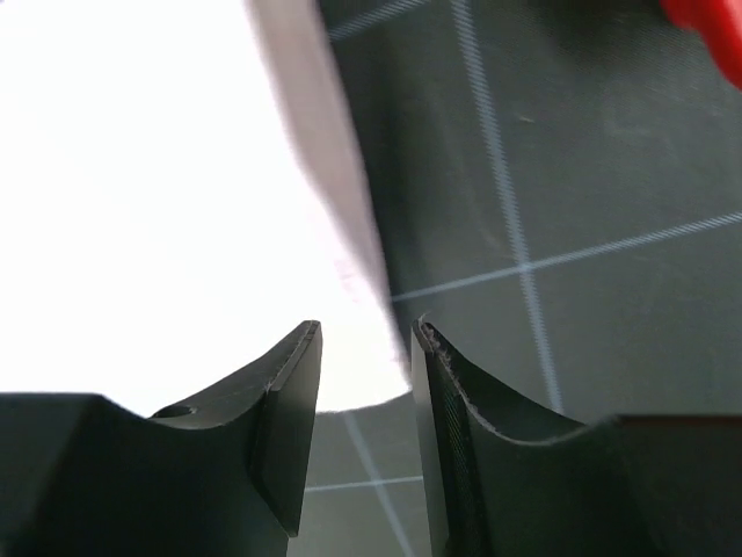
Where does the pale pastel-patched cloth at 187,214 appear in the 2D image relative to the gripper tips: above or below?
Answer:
above
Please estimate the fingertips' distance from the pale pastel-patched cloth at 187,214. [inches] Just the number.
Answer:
4.2
